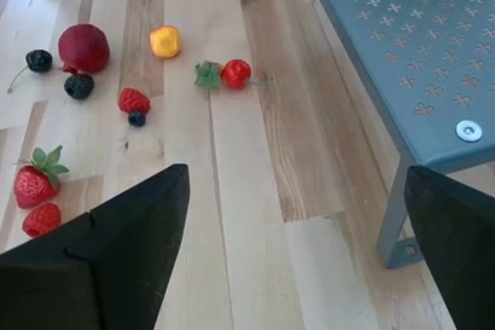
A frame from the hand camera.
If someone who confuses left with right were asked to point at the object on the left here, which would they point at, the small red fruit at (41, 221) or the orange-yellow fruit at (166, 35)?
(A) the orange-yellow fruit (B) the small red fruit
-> A
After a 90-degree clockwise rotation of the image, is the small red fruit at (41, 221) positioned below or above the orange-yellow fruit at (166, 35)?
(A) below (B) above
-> B
